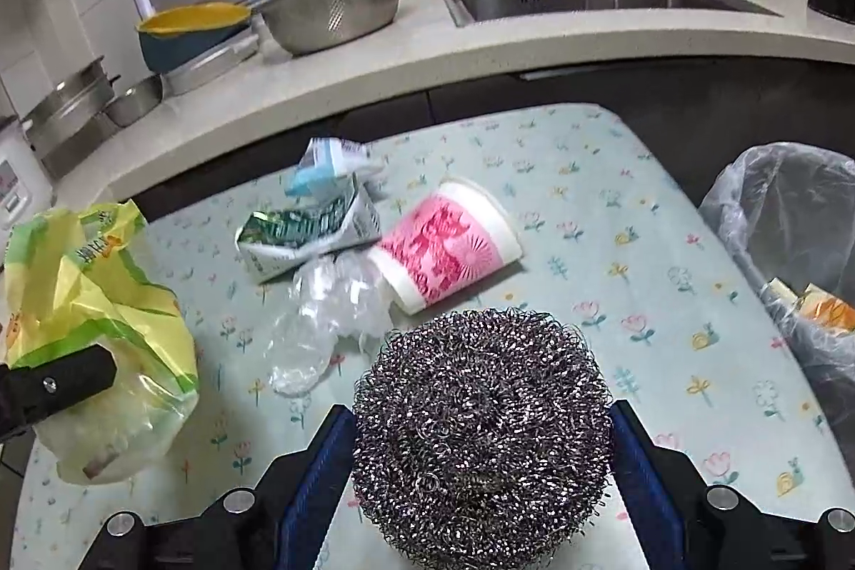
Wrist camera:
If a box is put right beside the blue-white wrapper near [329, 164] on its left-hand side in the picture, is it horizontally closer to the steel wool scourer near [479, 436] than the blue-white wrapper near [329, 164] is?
no
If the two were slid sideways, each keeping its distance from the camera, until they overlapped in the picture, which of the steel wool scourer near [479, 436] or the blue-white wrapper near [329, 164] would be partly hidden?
the blue-white wrapper
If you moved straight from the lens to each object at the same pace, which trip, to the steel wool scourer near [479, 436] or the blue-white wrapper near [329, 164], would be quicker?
the steel wool scourer
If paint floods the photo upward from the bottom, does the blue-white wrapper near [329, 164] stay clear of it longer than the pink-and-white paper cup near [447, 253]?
yes
